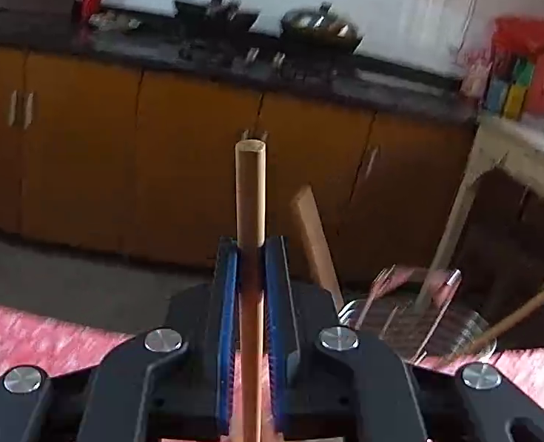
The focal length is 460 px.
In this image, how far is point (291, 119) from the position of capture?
1.384 meters

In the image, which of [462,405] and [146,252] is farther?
[146,252]

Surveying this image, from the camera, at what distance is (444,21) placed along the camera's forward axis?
1835 millimetres

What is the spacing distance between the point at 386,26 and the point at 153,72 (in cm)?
110.1

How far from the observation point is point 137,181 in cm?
141.5

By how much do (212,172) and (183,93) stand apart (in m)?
0.268

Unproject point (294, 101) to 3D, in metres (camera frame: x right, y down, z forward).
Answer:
(0.071, -0.361, 1.359)

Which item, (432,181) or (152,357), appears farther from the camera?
(432,181)

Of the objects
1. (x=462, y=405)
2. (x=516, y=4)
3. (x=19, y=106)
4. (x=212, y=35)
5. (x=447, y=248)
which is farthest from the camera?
(x=516, y=4)

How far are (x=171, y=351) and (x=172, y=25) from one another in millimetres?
1823

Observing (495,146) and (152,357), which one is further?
(495,146)

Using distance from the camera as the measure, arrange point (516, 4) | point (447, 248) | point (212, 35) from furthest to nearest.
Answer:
point (516, 4)
point (447, 248)
point (212, 35)

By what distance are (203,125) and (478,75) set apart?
51.68 inches

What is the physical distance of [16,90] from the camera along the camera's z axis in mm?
1213

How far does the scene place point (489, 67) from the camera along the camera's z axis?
1855mm

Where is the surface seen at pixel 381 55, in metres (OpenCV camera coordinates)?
(0.489, -0.713, 1.871)

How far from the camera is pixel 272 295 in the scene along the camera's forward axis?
0.100 meters

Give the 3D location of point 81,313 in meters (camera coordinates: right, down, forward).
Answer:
(-0.574, 0.302, 1.299)

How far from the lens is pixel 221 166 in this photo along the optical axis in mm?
1428

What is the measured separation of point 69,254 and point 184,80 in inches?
30.25

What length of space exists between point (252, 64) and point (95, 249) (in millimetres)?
834

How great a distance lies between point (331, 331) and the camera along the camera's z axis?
0.085 meters

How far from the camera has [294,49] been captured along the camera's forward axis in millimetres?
1555
